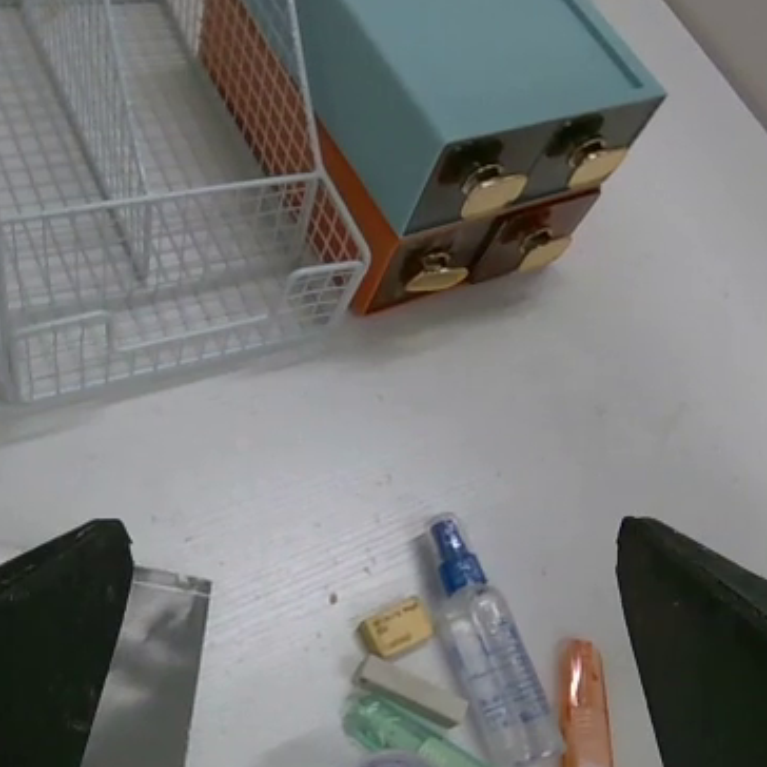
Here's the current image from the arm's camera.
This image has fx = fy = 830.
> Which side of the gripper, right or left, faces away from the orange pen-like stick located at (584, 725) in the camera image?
left
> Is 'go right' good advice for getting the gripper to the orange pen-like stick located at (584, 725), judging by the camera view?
yes
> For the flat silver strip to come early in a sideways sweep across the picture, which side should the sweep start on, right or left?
left
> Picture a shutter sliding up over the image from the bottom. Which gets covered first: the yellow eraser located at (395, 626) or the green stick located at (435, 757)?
the green stick
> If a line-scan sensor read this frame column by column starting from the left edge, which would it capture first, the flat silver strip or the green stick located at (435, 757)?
the flat silver strip
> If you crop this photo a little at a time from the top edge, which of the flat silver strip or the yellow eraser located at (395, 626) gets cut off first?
the yellow eraser
